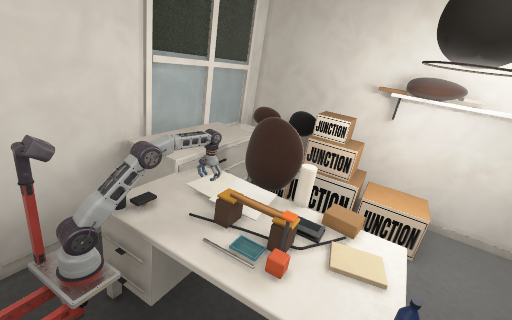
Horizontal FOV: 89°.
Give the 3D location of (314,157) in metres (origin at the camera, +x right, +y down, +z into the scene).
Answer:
(0.661, -0.028, 2.964)

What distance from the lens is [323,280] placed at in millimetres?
1269

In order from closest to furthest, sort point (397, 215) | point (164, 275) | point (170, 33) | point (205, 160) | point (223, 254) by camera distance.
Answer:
point (223, 254) → point (205, 160) → point (164, 275) → point (170, 33) → point (397, 215)

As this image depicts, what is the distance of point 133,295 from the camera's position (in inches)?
73.62

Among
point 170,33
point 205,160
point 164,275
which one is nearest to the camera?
point 205,160

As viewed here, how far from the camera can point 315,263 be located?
1.370 m

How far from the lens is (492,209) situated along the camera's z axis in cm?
299.7

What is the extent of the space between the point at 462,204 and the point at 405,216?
1089 mm

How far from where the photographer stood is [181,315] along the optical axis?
5.860 ft

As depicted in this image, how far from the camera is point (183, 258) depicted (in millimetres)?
1269

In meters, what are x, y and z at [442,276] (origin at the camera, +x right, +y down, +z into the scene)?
(1.822, 1.138, 2.564)

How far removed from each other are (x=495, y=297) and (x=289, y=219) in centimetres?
253.5

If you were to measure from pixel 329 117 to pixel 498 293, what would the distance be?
90.52 inches

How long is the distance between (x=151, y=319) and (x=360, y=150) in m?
2.456

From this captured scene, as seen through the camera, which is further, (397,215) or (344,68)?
(344,68)

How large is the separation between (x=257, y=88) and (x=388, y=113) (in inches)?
74.76

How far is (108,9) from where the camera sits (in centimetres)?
190.9

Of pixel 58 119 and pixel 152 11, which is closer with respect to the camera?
pixel 58 119

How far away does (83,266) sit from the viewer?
1.076m

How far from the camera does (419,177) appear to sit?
10.772 ft

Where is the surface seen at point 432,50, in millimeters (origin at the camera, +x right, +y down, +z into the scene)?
(1960, -1216, 2915)

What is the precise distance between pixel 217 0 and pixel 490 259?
162.73 inches
